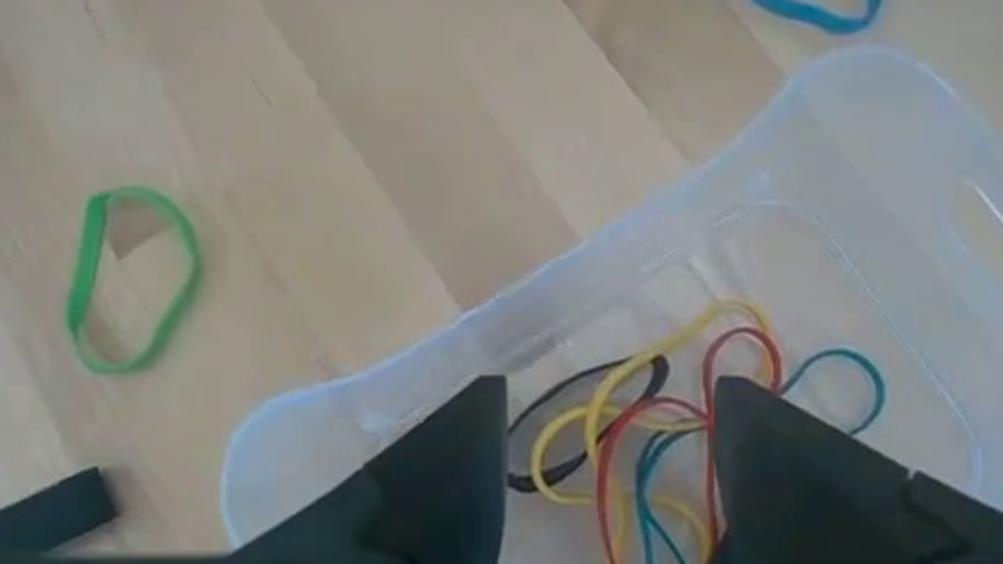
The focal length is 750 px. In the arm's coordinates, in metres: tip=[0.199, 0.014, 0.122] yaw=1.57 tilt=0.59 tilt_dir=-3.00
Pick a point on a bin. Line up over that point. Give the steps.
Bin: pixel (942, 285)
Going straight down, the gripper lands at: (604, 448)
Offset right in the picture ≈ 0.112 m
Offset up in the picture ≈ 0.052 m
Picture right, in the arm's axes = (cos(yaw), sin(yaw)) = (cos(1.57), sin(1.57)) = (0.001, 1.000)
Picture up, in the arm's axes = (-sin(yaw), cos(yaw)) = (-1.000, 0.001)
Move = offset right × picture right + offset up × picture up = 0.112 × (0.001, 1.000) + 0.052 × (-1.000, 0.001) = (-0.052, 0.112) m
Goal = tip + move = (0.199, 0.014) + (-0.052, 0.112) = (0.147, 0.126) m
Distance to move = √((-0.052)² + 0.112²) = 0.123 m
Lined up to begin with (within 0.02 m)? 0.123 ≥ 0.02, so no
